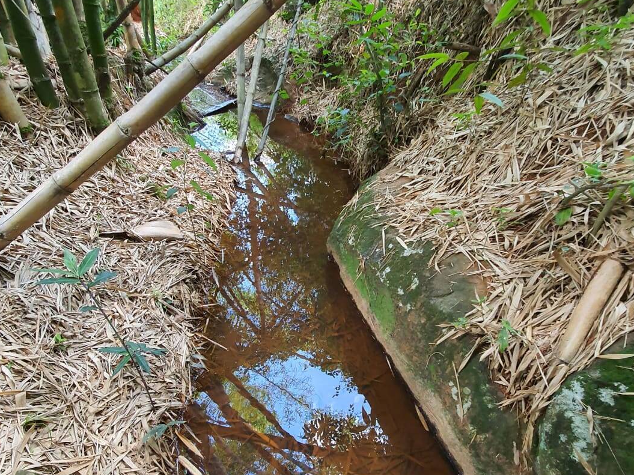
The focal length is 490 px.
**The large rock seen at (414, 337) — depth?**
1.48 m.

